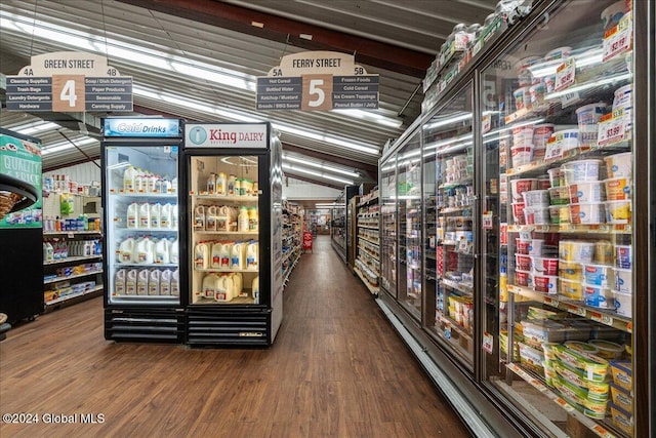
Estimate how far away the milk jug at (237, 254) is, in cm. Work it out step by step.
Endpoints: (239, 242), (238, 269)
True size ≈ 32.2 cm
Size in the image = sqrt((239 - 238)^2 + (269 - 242)^2) = 27 px
Focal length ≈ 330 px
Distance = focal length * true size / size in the image = 330 * 32.2 / 27 = 393.6 cm
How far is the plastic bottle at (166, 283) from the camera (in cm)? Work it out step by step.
Endpoints: (166, 269), (164, 295)
True size ≈ 31.4 cm
Size in the image = sqrt((166 - 164)^2 + (295 - 269)^2) = 26 px
Distance = focal length * true size / size in the image = 330 * 31.4 / 26 = 398.5 cm
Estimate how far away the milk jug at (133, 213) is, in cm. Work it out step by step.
Endpoints: (133, 202), (132, 228)
True size ≈ 30.2 cm
Size in the image = sqrt((133 - 132)^2 + (228 - 202)^2) = 26 px
Distance = focal length * true size / size in the image = 330 * 30.2 / 26 = 383.3 cm
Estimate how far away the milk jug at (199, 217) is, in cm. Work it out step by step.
Endpoints: (199, 205), (199, 230)
True size ≈ 29.6 cm
Size in the image = 230 - 205 = 25 px
Distance = focal length * true size / size in the image = 330 * 29.6 / 25 = 390.7 cm
